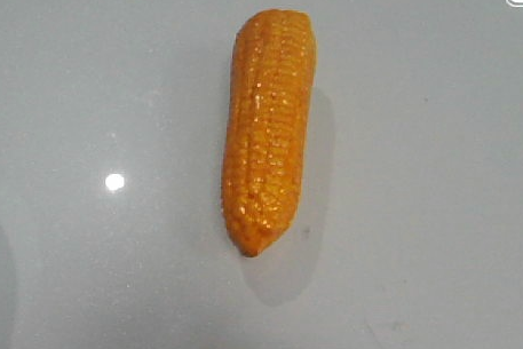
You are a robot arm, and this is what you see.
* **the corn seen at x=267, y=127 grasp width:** 3.8 centimetres
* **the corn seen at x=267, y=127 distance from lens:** 26.7 centimetres
